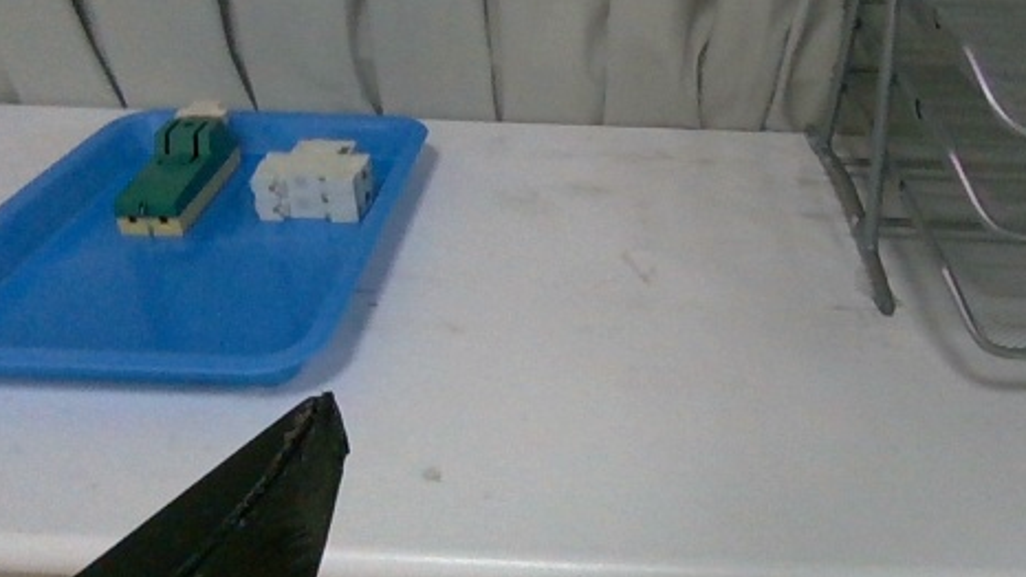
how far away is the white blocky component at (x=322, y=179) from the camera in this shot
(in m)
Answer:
0.627 m
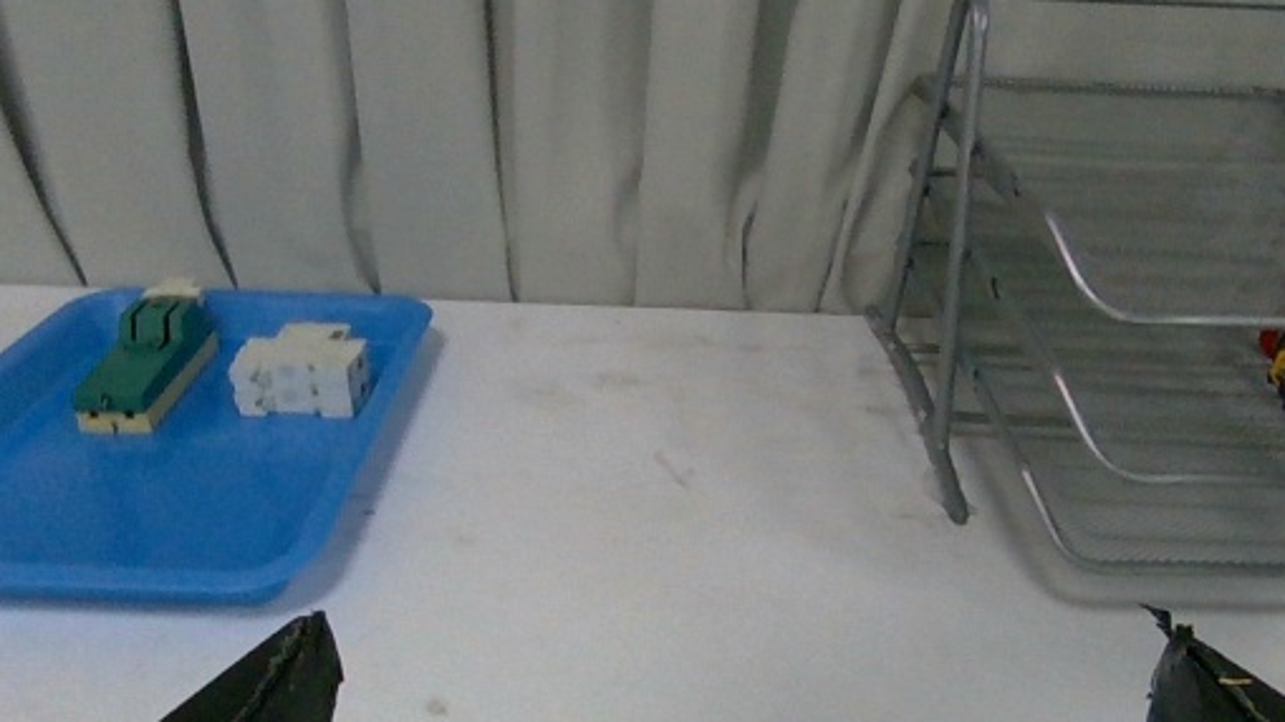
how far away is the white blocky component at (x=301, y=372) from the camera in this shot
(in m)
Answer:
0.627 m
